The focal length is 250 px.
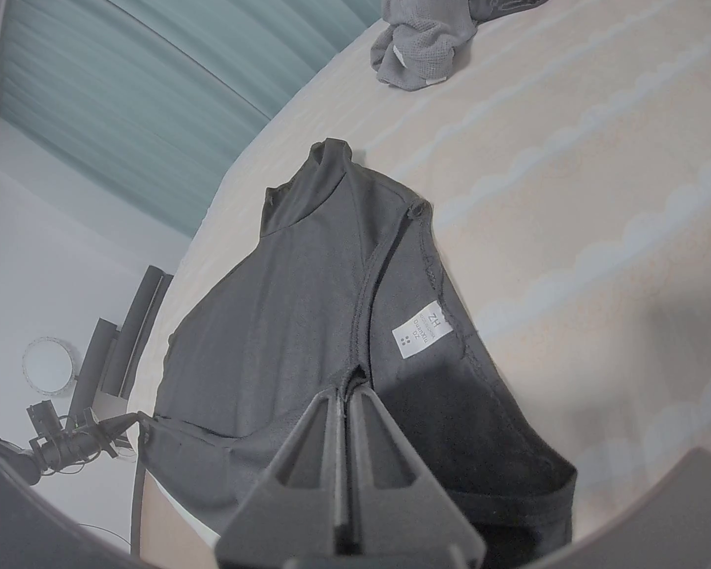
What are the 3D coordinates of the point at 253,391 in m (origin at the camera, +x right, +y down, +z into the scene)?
(-0.092, 0.099, 0.217)

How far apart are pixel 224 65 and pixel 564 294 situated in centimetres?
167.0

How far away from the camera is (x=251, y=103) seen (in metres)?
1.194

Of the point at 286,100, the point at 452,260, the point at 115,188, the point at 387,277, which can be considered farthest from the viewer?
the point at 115,188

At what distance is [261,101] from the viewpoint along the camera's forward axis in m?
1.184

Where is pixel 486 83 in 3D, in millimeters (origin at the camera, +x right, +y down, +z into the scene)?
(124, -180, 178)

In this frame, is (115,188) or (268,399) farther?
(115,188)

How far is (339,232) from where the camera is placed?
23.2 centimetres

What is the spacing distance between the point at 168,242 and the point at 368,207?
2.649m

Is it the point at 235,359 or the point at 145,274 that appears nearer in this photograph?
the point at 235,359

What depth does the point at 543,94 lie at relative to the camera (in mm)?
133

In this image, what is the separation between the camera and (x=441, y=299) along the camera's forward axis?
138mm

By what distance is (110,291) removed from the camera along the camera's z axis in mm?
1628

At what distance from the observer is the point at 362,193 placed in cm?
20.3

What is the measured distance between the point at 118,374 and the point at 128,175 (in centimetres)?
161.2

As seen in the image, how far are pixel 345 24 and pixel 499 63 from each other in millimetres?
1243

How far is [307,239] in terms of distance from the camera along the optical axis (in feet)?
0.873

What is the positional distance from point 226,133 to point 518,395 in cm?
185.4

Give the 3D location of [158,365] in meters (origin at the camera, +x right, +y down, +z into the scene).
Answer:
(-0.492, 0.217, 0.533)

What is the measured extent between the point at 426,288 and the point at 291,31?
146.3 cm

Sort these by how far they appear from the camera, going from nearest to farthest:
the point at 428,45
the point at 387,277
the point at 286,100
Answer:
the point at 387,277
the point at 428,45
the point at 286,100

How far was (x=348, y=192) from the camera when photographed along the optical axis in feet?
0.820

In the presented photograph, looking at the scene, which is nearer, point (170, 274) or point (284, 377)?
point (284, 377)
